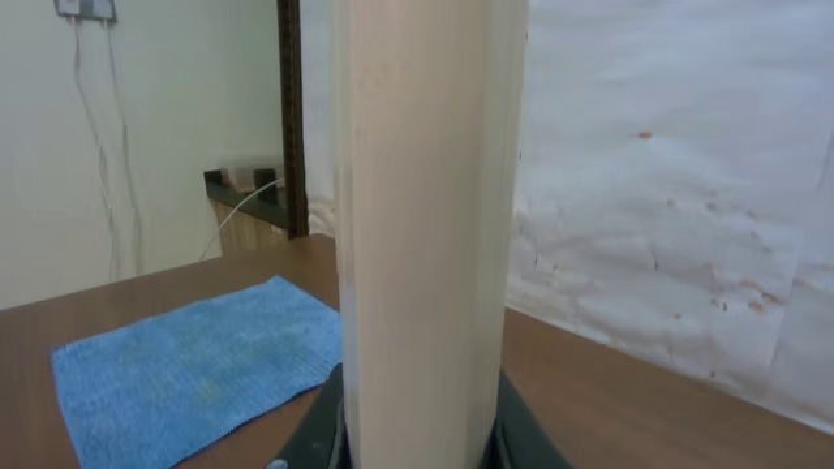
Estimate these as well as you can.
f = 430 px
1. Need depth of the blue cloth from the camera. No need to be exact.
Approximately 18 inches.
